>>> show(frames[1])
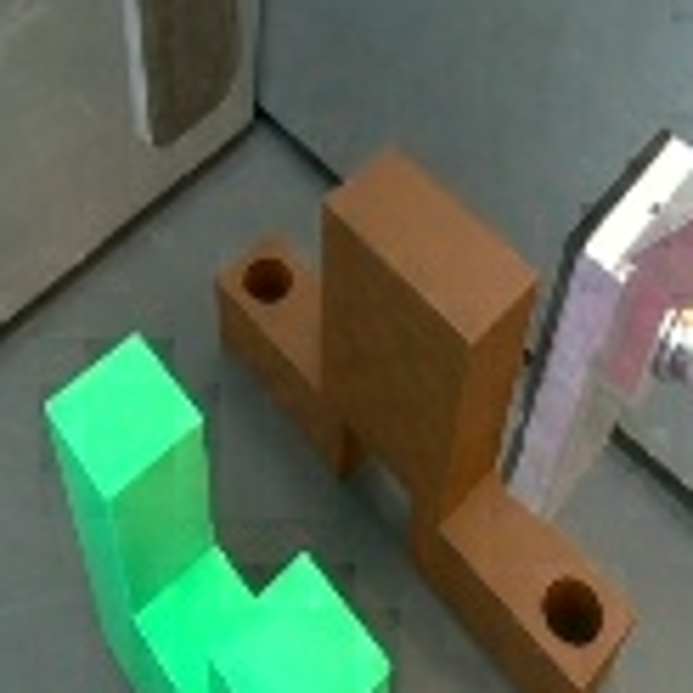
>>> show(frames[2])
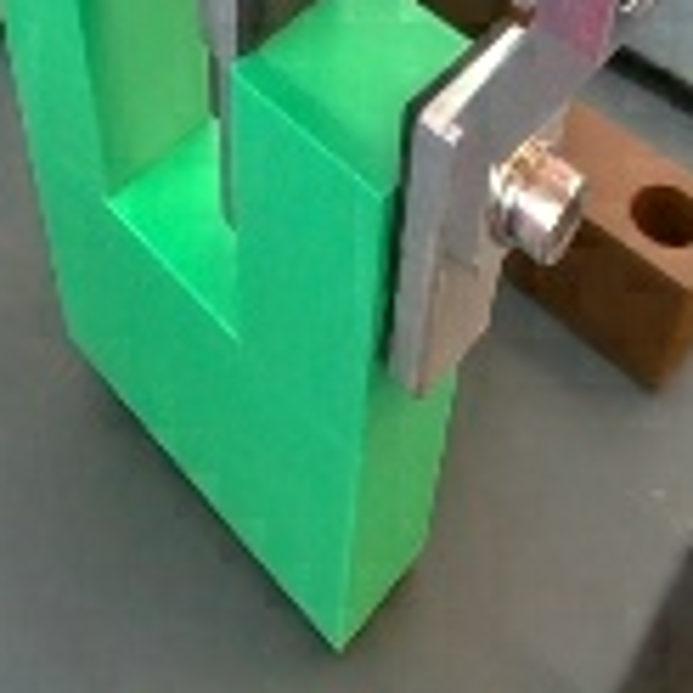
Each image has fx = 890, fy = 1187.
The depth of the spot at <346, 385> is 152 mm.
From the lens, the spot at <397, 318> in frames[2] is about 137 mm away.
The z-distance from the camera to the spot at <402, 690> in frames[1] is 300 mm.
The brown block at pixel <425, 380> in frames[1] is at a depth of 270 mm.
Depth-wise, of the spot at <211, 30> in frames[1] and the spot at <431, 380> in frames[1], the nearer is the spot at <211, 30> in frames[1].
